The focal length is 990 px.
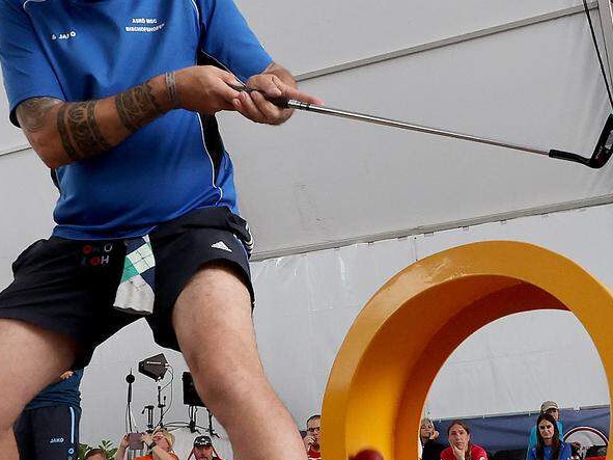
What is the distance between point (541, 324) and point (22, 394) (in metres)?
7.94

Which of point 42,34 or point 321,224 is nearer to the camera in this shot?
point 42,34

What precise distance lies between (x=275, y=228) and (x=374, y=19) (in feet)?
8.53

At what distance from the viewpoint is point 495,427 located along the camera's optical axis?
919 cm

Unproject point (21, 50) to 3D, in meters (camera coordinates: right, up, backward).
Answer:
(-0.56, 0.35, -1.93)

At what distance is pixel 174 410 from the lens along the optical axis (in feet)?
34.8

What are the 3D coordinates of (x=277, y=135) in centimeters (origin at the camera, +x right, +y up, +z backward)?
(-29, 94, -978)

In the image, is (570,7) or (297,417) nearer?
(570,7)

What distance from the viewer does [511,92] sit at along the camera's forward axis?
29.3ft

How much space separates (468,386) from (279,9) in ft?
13.0

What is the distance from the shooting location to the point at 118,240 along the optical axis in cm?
178

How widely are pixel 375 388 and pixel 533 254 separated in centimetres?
42

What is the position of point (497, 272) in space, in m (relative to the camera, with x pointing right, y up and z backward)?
(0.29, -0.07, -1.52)

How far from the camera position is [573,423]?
29.0 feet

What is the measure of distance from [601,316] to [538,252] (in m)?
0.14

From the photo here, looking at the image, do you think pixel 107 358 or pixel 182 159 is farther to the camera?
pixel 107 358

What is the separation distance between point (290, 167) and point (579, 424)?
3.64 metres

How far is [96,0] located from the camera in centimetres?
196

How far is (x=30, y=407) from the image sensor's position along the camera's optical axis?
198 inches

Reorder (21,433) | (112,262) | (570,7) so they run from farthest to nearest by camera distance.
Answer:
(570,7)
(21,433)
(112,262)

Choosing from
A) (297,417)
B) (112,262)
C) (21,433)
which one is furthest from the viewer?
(297,417)

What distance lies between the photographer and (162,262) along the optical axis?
173 centimetres

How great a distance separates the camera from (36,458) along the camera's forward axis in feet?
16.1
